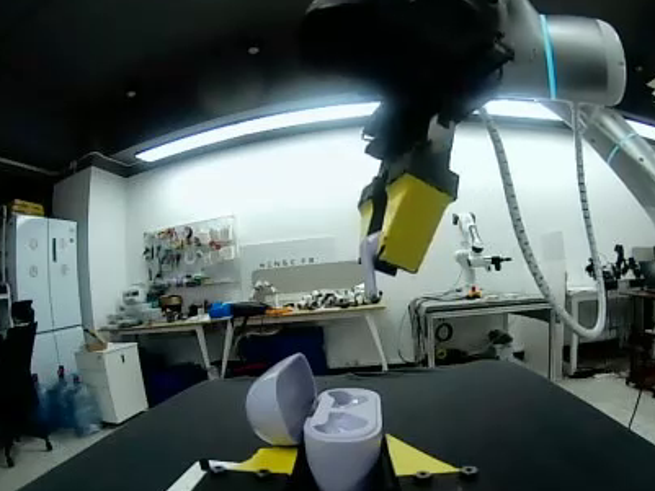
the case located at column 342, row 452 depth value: 0.3 feet
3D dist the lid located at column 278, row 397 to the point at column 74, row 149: 14.6 feet
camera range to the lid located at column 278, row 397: 0.3 feet
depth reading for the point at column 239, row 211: 11.0 feet
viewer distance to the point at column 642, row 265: 6.8 feet
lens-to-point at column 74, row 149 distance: 10.4 feet
